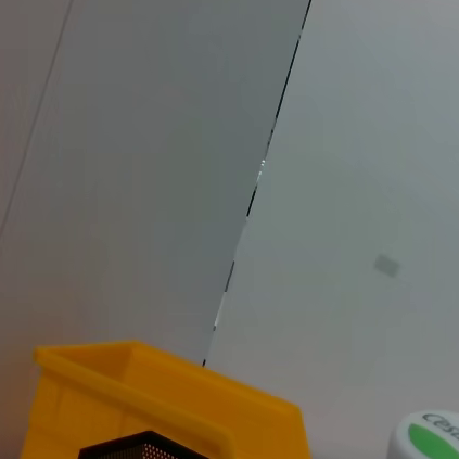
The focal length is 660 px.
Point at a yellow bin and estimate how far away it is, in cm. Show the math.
Location: (101, 392)
Endpoints: (34, 403), (289, 403)
Apparent size = 289 - 34 = 255 px
Real size ≈ 20.8 cm
Distance from the camera = focal length · real size / apparent size = 660 · 20.8 / 255 = 53.8 cm
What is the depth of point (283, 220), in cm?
87.3
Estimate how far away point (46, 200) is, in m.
0.557
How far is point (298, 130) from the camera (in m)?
0.881
